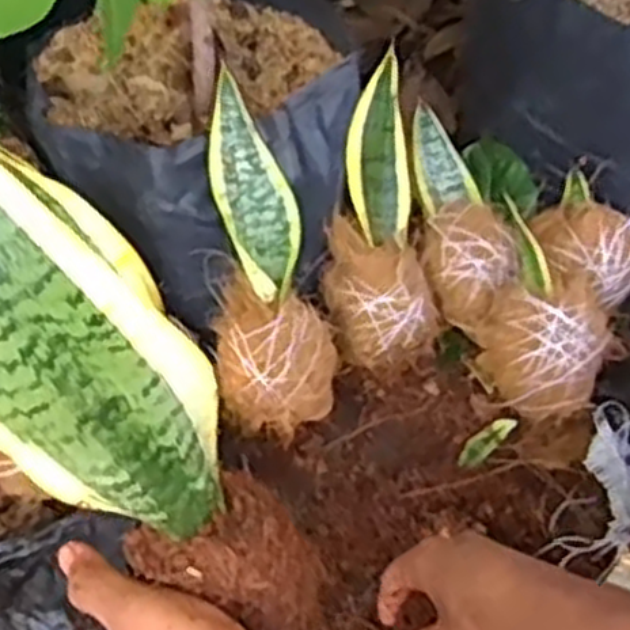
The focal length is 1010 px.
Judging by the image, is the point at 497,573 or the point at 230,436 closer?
the point at 497,573

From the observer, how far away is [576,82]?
724 millimetres

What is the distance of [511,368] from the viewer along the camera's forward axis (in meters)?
0.733

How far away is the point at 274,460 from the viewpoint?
2.423 ft

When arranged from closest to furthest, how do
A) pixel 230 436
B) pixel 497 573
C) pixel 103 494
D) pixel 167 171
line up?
pixel 103 494 → pixel 497 573 → pixel 167 171 → pixel 230 436

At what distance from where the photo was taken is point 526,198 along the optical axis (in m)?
0.828

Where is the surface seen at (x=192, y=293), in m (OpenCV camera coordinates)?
(-0.087, -0.014, 0.723)

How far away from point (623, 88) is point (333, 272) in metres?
0.237

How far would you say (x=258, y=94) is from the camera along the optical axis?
0.771m

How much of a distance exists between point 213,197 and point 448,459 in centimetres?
25.3

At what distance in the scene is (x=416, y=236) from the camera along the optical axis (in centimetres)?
77.6

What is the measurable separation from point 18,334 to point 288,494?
444mm

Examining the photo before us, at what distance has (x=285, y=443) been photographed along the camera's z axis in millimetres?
734

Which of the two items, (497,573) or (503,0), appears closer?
(497,573)

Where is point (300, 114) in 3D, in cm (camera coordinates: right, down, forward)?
(-0.9, -13.5, 70.3)

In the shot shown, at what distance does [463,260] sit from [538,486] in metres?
0.180

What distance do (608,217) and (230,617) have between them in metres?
0.479

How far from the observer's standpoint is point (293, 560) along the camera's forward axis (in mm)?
416

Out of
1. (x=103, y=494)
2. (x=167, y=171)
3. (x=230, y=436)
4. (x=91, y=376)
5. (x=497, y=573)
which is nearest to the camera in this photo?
(x=91, y=376)

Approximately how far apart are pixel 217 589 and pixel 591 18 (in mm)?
464

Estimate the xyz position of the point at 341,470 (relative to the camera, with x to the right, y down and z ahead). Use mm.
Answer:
(20, 115, 736)

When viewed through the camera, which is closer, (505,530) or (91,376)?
(91,376)

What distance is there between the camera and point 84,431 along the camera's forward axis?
1.118 feet
